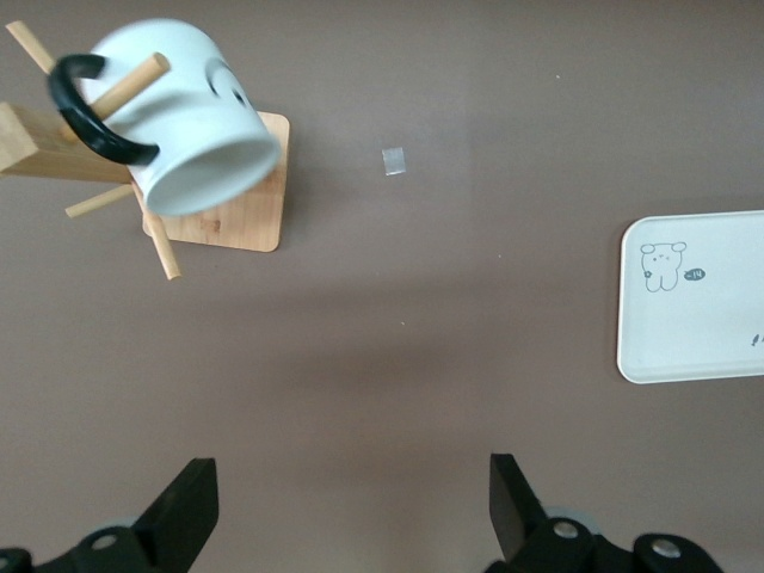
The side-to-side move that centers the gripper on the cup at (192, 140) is 9.9 cm to the left.
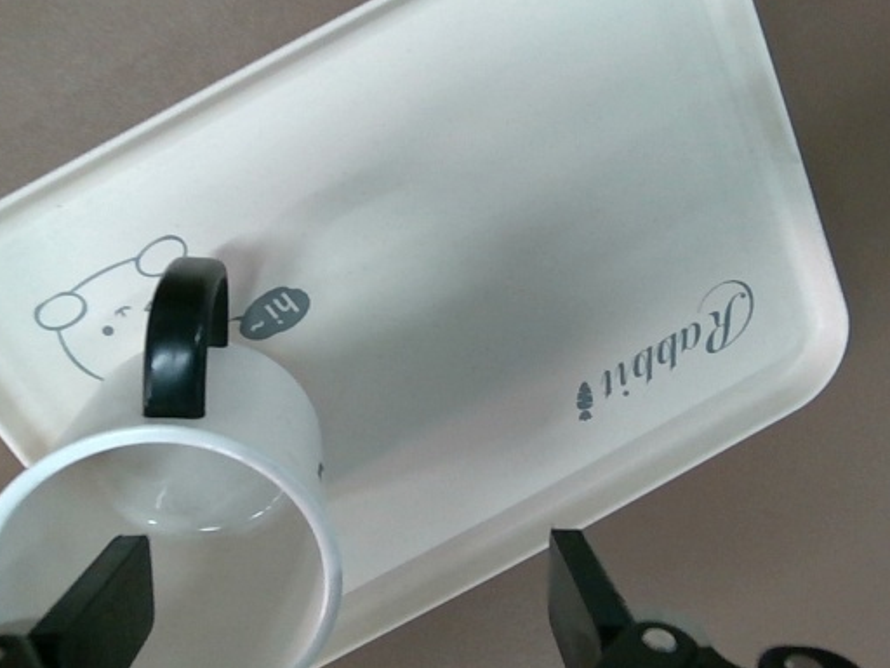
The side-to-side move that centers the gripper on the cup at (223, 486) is 5.8 cm to the left.
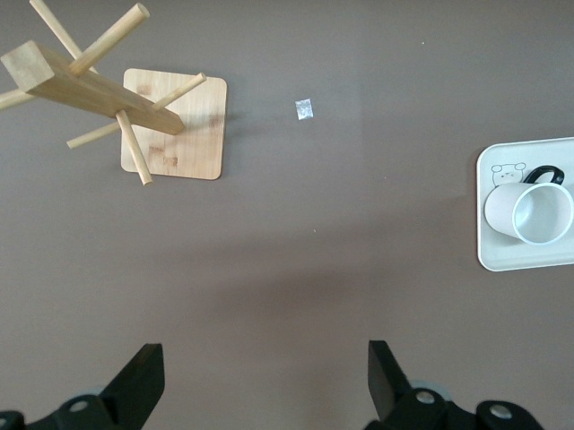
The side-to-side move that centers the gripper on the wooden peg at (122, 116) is 15.3 cm to the left.
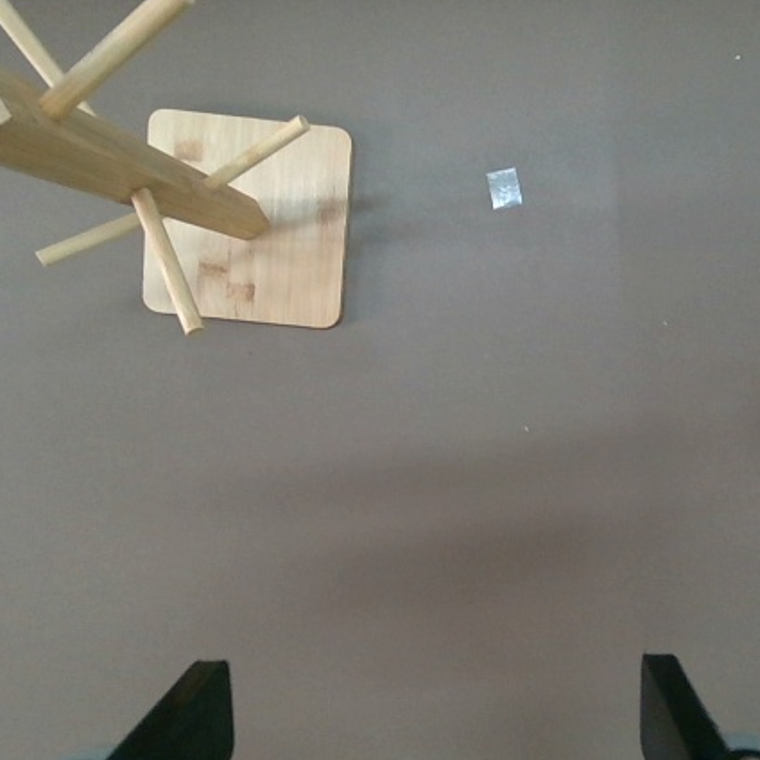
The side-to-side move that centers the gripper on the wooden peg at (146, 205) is 15.9 cm to the left.
